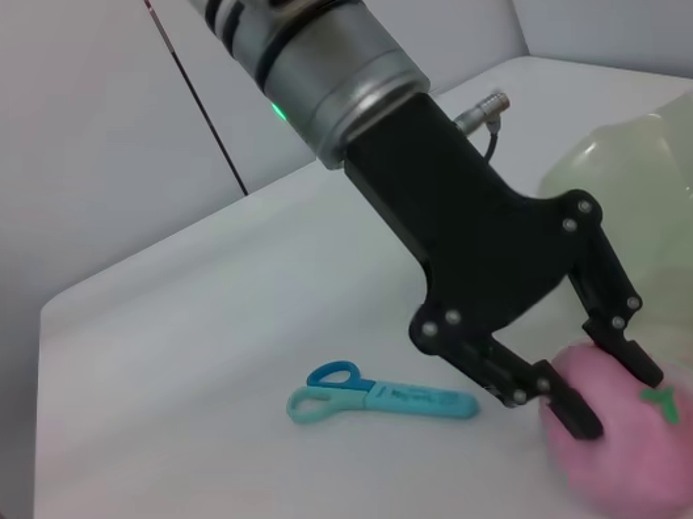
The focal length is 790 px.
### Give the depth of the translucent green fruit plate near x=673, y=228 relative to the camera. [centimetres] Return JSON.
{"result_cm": 47.8}

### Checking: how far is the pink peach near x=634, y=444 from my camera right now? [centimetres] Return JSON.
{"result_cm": 30.0}

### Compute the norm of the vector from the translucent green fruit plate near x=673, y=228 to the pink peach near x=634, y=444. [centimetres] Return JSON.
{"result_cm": 21.9}

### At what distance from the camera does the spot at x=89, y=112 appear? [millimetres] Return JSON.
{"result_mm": 795}

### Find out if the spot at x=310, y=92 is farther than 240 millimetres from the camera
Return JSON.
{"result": true}

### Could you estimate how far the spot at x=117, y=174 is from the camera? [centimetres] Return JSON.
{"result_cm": 82.2}

